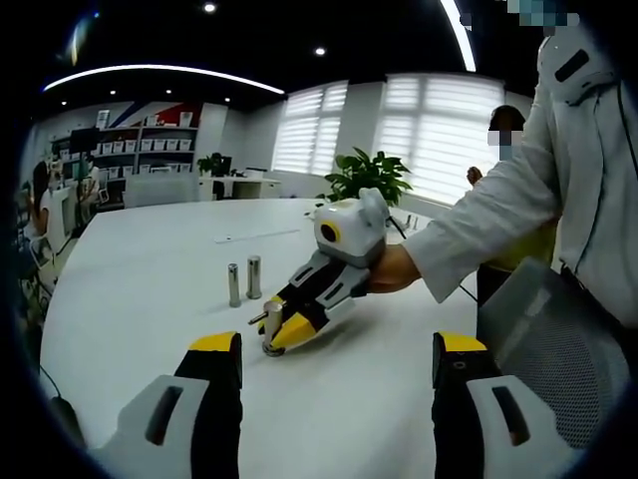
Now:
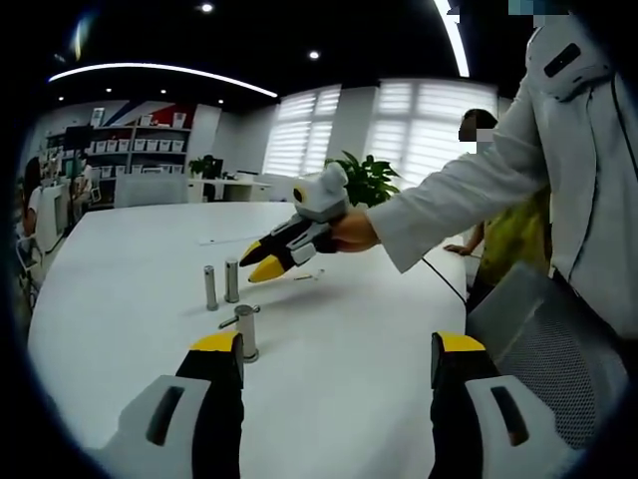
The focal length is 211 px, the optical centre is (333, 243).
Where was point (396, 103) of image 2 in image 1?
[403, 98]
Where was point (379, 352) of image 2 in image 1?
[396, 344]
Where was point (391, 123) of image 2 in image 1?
[399, 118]
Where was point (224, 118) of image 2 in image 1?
[231, 116]
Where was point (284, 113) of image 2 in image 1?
[292, 109]
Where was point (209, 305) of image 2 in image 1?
[232, 302]
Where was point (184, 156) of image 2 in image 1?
[192, 154]
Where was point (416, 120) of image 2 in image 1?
[424, 115]
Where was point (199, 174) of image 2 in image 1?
[208, 172]
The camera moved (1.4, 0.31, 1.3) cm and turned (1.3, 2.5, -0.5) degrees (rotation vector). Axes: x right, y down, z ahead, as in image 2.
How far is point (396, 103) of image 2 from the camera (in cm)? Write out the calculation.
In image 1: (403, 98)
Lens distortion: too large to triangulate
Depth ≈ 230.1 cm
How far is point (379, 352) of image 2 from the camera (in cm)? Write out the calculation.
In image 1: (396, 344)
Lens distortion: too large to triangulate
Depth ≈ 23.8 cm
